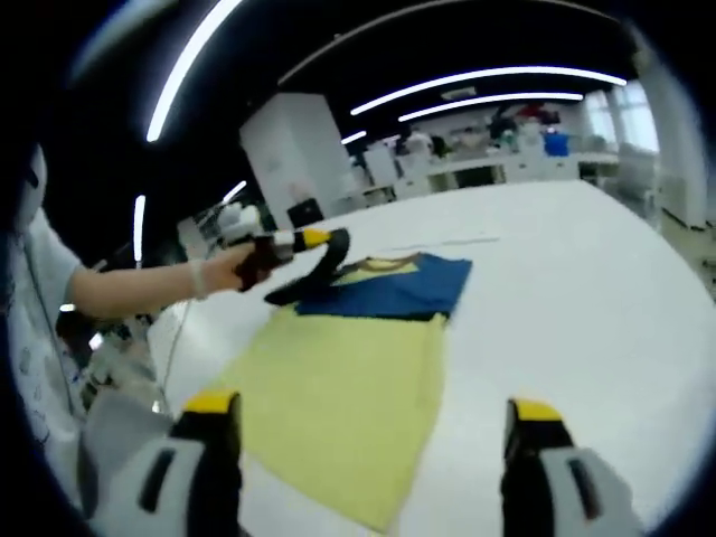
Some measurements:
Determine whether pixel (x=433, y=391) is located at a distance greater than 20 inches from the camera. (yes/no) no
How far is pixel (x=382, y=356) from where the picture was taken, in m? 0.270 metres or so.
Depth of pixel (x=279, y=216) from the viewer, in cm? Around 319.8 centimetres.
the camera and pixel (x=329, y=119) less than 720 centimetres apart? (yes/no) yes
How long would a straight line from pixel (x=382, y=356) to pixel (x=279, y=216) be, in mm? I get 3412 millimetres.
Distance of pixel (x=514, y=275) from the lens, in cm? Approximately 30.2 centimetres.
